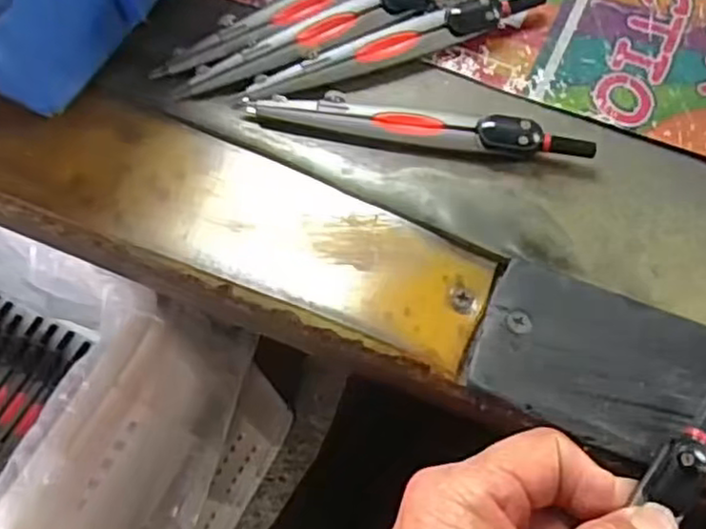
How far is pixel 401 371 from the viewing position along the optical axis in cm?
23.7

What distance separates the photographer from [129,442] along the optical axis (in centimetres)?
44.0

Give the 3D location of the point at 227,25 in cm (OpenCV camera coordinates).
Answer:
(-5.0, -9.6, 27.9)

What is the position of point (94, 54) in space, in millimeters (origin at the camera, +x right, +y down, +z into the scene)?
(-99, -81, 270)

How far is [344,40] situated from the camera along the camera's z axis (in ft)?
0.895

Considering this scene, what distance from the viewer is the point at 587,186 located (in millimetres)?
248

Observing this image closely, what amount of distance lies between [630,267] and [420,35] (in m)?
0.122

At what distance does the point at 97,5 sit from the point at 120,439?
0.273 meters

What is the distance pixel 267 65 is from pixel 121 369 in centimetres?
18.4

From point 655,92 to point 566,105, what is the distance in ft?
0.119

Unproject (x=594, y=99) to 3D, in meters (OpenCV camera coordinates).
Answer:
(0.095, -0.065, 0.264)

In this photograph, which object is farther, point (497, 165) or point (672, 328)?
point (497, 165)

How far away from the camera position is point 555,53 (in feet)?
0.902

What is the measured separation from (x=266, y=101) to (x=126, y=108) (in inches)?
2.24

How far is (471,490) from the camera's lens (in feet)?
0.596

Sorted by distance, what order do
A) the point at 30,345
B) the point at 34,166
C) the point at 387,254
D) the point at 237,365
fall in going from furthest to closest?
1. the point at 30,345
2. the point at 237,365
3. the point at 34,166
4. the point at 387,254

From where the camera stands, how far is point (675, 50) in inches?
10.72

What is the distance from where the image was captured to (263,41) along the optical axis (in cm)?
27.3

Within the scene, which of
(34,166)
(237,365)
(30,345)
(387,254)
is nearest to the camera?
(387,254)

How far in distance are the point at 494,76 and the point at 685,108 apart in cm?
7.5

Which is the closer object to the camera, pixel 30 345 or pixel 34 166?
pixel 34 166

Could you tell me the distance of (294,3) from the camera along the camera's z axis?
0.282 m
